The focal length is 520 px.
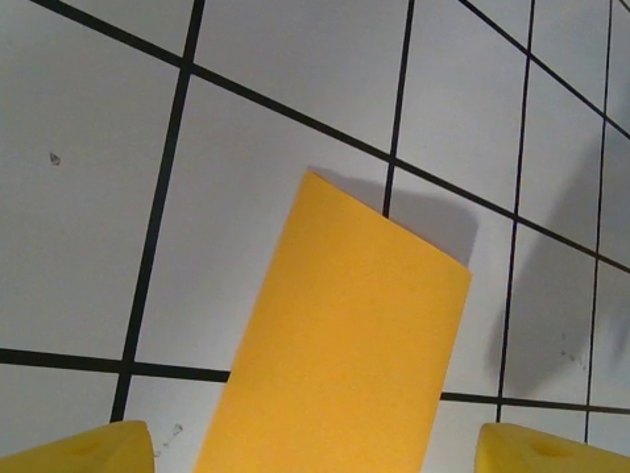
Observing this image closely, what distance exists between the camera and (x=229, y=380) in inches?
6.94

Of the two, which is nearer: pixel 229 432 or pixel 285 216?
pixel 229 432

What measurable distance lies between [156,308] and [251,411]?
51 mm

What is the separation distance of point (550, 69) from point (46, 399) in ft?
1.06

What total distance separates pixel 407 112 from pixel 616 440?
27.9cm

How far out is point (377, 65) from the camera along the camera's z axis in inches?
9.13

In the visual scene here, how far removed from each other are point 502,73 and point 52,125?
0.24 m

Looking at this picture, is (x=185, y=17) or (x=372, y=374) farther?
(x=372, y=374)

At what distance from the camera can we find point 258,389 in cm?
18.3

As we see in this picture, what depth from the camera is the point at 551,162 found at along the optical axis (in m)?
0.32

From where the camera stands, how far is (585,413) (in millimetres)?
329

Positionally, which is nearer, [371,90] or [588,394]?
[371,90]

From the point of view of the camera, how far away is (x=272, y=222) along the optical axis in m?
0.19

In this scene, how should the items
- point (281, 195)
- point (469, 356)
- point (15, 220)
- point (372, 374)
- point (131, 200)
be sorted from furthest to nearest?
1. point (469, 356)
2. point (372, 374)
3. point (281, 195)
4. point (131, 200)
5. point (15, 220)

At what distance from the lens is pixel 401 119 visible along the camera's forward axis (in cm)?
23.9

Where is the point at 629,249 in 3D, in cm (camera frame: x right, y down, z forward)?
(23.0, 1.0, 38.4)

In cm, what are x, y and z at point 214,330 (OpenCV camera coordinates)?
(-3.4, 3.2, 17.4)

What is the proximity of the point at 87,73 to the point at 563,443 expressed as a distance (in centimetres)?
15.4

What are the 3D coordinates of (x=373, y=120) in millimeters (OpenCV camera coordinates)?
(25, -50, 228)

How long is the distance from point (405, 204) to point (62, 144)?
14.4cm

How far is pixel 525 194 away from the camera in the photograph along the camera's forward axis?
300 mm

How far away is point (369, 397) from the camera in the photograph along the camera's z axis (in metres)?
0.21

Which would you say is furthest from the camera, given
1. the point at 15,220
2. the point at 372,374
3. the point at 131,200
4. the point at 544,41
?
the point at 544,41
